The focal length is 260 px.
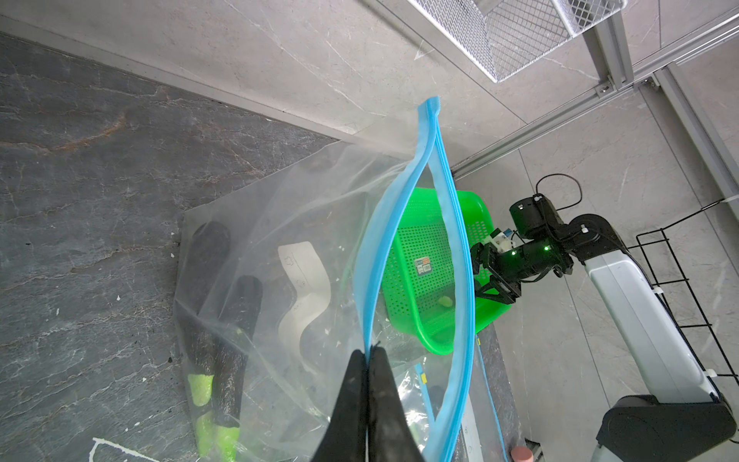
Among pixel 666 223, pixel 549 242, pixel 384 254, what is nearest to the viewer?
pixel 384 254

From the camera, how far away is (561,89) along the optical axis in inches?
23.10

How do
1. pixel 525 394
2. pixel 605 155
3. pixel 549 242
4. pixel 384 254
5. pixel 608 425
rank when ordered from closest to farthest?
1. pixel 384 254
2. pixel 608 425
3. pixel 549 242
4. pixel 605 155
5. pixel 525 394

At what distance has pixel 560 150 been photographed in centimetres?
67.1

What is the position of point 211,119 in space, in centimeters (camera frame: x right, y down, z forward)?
(-22.7, -13.8, 37.3)

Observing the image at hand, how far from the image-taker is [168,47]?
34.3 centimetres

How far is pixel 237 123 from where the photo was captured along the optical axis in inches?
15.62

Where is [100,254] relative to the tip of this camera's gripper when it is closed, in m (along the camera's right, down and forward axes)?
(-0.270, -0.019, 0.164)

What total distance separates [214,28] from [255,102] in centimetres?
11.0

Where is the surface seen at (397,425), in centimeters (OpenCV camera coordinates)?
(0.7, 4.6, 6.2)

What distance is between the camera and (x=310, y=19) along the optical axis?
0.344 metres

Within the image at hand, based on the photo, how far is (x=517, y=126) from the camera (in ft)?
2.284

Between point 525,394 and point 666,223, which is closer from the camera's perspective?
point 666,223

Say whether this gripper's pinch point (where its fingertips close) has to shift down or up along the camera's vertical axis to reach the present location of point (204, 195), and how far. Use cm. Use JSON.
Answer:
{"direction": "up", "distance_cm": 8.2}

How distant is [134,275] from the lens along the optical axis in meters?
0.271

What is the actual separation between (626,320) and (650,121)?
452 millimetres

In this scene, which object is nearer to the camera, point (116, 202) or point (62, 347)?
point (62, 347)

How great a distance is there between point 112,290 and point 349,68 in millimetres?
411

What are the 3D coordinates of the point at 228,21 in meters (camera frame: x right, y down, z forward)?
(-0.178, -0.238, 0.328)

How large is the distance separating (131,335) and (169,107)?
26.3cm

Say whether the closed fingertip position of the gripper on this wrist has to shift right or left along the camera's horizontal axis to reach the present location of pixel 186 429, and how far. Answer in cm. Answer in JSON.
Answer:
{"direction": "left", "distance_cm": 18.4}

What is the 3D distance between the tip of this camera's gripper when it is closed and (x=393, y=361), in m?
0.387

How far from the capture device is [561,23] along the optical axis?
0.265 meters

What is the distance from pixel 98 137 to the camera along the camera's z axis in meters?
0.286

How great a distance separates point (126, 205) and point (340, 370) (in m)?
0.285

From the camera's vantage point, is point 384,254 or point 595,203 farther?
point 595,203

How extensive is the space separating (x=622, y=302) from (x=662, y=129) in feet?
1.382
